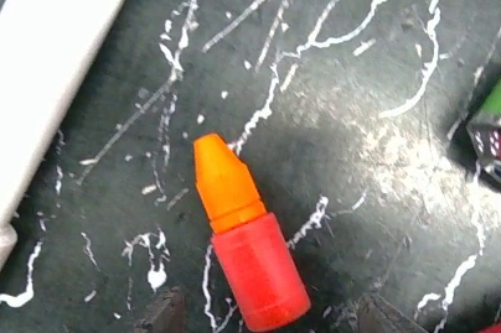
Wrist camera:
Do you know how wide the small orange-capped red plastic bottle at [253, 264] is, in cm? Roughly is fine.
2 centimetres
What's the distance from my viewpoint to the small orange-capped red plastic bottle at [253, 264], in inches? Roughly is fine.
6 inches
